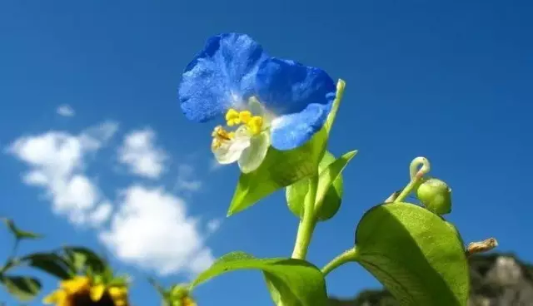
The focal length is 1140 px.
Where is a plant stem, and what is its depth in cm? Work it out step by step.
Pixel: (306, 221)
Endpoints: (299, 259), (316, 173)
Size in pixels = sqrt((316 - 299)^2 + (259 - 173)^2) = 88 px
Physical size ≈ 1.4 cm
Distance from the camera = focal length * physical size / size in pixels = 1140 * 1.4 / 88 = 18.1 cm
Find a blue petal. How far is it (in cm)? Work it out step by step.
Pixel: (294, 100)
Endpoints: (286, 60), (302, 144)
Size in pixels = sqrt((302 - 286)^2 + (144 - 60)^2) = 86 px
Physical size ≈ 1.2 cm
Distance from the camera = focal length * physical size / size in pixels = 1140 * 1.2 / 86 = 15.9 cm
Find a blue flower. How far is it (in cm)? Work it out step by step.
Pixel: (253, 98)
Endpoints: (181, 78), (325, 120)
Size in pixels = sqrt((325 - 181)^2 + (120 - 78)^2) = 150 px
Physical size ≈ 2.2 cm
Distance from the camera = focal length * physical size / size in pixels = 1140 * 2.2 / 150 = 16.7 cm
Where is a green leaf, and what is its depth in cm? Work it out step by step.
Pixel: (278, 172)
Endpoints: (227, 211), (326, 140)
Size in pixels = sqrt((326 - 227)^2 + (211 - 140)^2) = 122 px
Physical size ≈ 1.8 cm
Distance from the camera = focal length * physical size / size in pixels = 1140 * 1.8 / 122 = 16.8 cm
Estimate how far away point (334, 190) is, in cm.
18.4
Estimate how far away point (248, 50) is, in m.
0.169
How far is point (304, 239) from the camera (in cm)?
17.5
